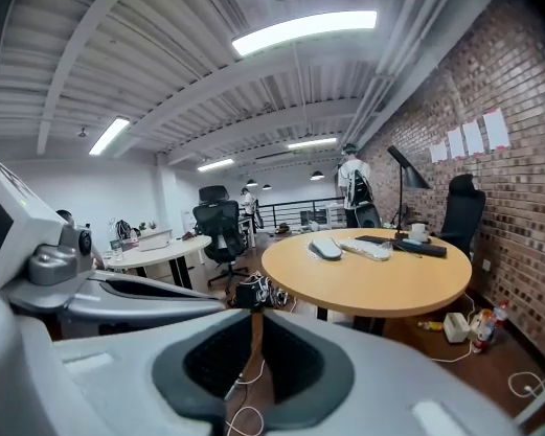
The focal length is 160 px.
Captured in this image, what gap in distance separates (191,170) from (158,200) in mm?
1638

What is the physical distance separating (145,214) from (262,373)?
4557mm

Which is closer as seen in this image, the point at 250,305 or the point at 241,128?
the point at 250,305

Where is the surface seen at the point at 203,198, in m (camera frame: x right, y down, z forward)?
(-0.748, -0.227, 1.621)

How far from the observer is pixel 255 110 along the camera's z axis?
10.112ft

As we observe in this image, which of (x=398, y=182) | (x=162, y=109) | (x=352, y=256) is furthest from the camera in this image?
(x=398, y=182)

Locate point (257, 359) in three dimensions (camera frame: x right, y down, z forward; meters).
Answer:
(-0.086, 1.009, 0.875)

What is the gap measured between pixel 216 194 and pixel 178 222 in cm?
361.0

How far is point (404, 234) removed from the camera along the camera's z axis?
0.781 m

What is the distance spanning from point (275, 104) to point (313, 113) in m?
0.799

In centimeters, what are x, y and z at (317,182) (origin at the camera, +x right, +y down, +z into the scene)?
(155.4, -123.5, 537.5)

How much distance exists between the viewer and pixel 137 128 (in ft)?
7.309

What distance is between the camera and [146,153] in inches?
141.83

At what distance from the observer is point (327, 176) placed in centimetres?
529.5

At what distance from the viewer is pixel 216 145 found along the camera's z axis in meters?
3.684

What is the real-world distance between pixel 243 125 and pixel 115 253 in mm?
3531

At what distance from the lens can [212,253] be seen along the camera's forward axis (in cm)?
172.9

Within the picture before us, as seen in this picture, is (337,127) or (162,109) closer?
(162,109)

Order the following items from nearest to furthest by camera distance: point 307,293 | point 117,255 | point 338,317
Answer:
point 307,293 → point 117,255 → point 338,317

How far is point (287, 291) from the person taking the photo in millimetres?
463

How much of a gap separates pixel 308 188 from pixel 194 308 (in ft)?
18.550

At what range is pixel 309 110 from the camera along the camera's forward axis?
301.8cm

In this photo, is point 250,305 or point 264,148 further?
point 264,148
